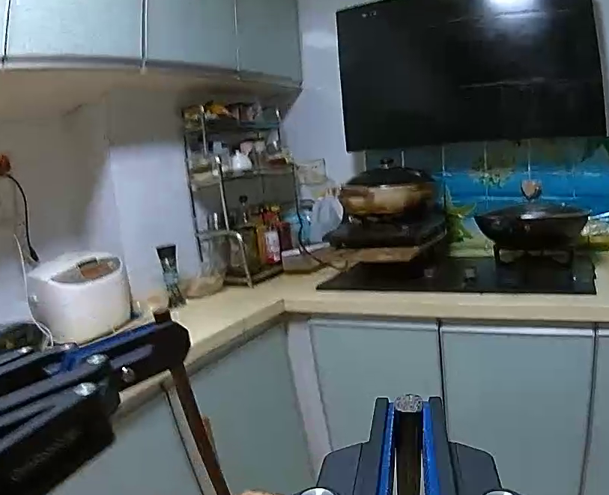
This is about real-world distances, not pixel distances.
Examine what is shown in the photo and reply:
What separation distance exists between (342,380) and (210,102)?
3.222ft

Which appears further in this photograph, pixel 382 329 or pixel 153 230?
pixel 153 230

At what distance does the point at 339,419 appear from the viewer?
1257mm

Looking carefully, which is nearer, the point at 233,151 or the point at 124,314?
the point at 124,314

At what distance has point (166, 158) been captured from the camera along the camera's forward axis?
1.428 meters

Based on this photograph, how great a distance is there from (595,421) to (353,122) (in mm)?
1183

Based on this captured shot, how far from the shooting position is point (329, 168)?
174.4 cm

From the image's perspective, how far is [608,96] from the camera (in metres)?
1.168

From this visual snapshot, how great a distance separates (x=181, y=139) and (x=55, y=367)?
4.634 ft

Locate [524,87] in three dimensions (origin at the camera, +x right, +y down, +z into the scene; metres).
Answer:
(0.630, -0.501, 1.212)

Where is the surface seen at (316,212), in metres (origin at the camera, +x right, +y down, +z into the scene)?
(0.042, -0.128, 1.690)

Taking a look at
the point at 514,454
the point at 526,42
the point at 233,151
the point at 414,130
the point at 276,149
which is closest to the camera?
the point at 514,454

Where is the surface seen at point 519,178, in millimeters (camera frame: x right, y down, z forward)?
(687, -240, 1378)

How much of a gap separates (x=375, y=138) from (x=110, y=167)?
84.9cm

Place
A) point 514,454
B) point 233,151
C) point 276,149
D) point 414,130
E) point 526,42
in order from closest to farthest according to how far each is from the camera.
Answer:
point 514,454, point 526,42, point 414,130, point 233,151, point 276,149

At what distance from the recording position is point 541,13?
3.710 feet

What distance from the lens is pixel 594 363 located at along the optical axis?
84.2 cm

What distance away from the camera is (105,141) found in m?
1.239

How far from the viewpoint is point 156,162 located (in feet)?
4.574

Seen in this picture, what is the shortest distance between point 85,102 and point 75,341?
702 millimetres

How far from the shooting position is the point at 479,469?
8.3 cm

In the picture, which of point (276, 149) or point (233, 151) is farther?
point (276, 149)

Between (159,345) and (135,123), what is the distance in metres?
1.305
